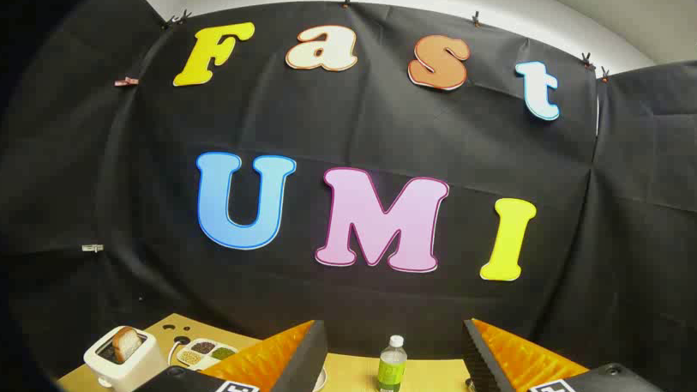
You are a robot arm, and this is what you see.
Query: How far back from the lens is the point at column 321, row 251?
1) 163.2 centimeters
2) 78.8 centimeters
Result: 2) 78.8 centimeters
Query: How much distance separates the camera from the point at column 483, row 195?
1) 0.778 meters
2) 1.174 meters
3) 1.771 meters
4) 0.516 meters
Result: 1) 0.778 meters
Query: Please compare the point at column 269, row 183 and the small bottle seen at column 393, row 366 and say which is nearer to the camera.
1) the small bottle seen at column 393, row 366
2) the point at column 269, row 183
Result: 1) the small bottle seen at column 393, row 366
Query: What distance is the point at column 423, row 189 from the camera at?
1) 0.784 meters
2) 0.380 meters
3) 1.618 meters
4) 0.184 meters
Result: 1) 0.784 meters
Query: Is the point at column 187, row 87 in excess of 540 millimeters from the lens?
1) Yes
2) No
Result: 1) Yes
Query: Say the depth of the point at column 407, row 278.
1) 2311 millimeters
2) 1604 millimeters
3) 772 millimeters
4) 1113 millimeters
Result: 3) 772 millimeters
